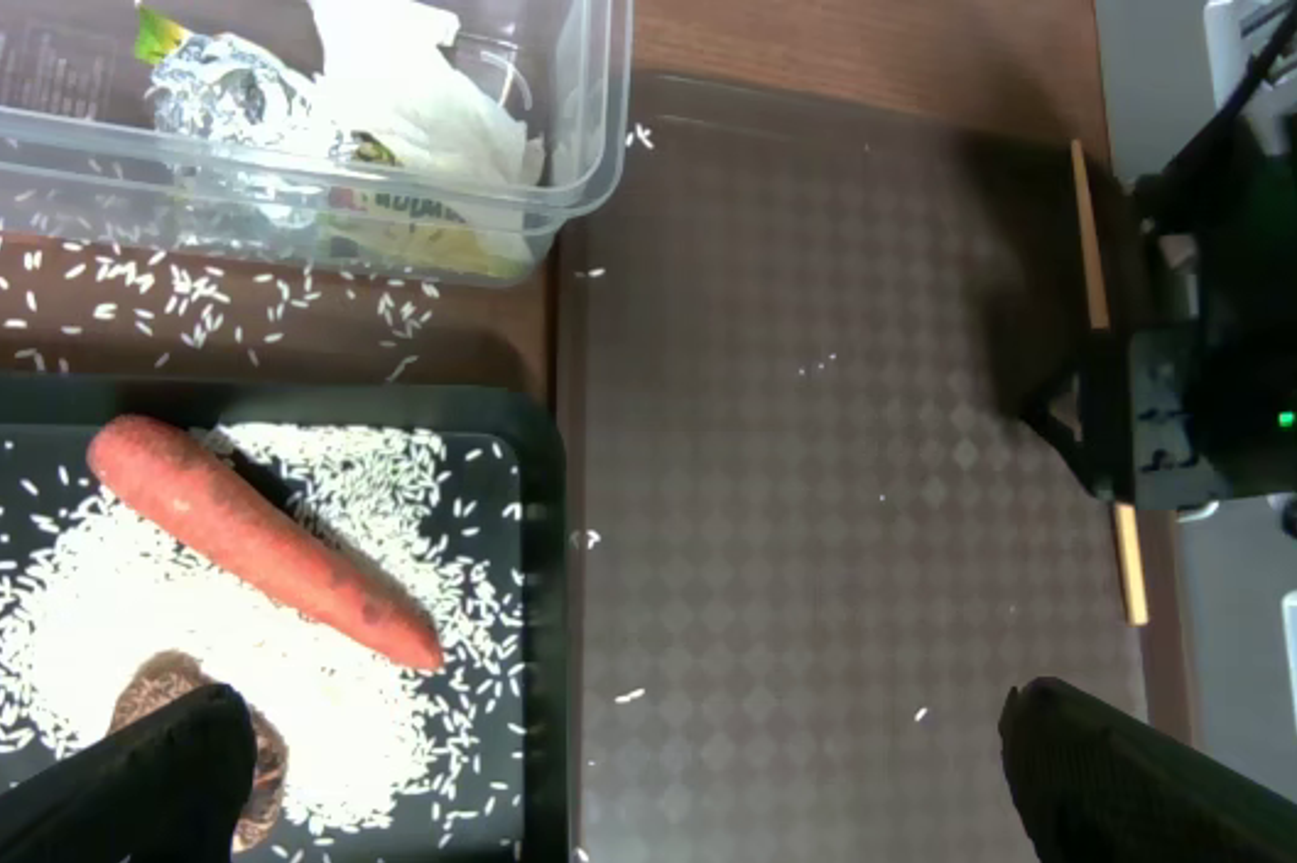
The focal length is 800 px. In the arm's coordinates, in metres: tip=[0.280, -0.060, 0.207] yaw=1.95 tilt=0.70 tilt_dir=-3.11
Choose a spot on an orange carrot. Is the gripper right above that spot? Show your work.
Orange carrot: pixel (170, 479)
Spot straight below the gripper: (467, 639)
Offset right in the picture: about -0.098 m
Offset up in the picture: about 0.050 m
Picture right, in the arm's axes = (cos(yaw), sin(yaw)) = (cos(1.95), sin(1.95)) = (-0.370, 0.929)
Picture up, in the arm's axes = (-sin(yaw), cos(yaw)) = (-0.929, -0.370)
Move = offset right * picture right + offset up * picture up = -0.098 * (-0.370, 0.929) + 0.050 * (-0.929, -0.370) = (-0.010, -0.110) m
Goal = tip + move = (0.280, -0.060) + (-0.010, -0.110) = (0.270, -0.170) m
Distance to move = sqrt((-0.010)^2 + (-0.110)^2) = 0.110 m
Lined up (within 0.02 m)? 0.110 >= 0.02, so no
